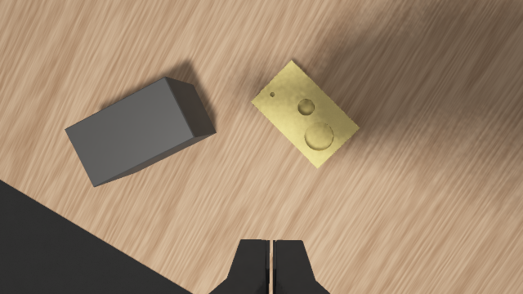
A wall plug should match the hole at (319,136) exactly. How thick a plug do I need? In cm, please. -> 2.6
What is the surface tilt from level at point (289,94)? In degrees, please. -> 0
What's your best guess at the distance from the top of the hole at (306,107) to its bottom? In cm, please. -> 1.1
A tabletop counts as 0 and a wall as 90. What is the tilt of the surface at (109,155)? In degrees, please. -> 0
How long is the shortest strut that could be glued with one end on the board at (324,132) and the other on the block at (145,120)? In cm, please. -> 4.4
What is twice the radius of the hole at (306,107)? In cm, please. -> 1.5
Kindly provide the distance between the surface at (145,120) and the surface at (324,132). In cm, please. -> 15.7
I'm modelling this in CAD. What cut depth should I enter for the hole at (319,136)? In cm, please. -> 0.9
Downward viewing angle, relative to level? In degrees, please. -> 82
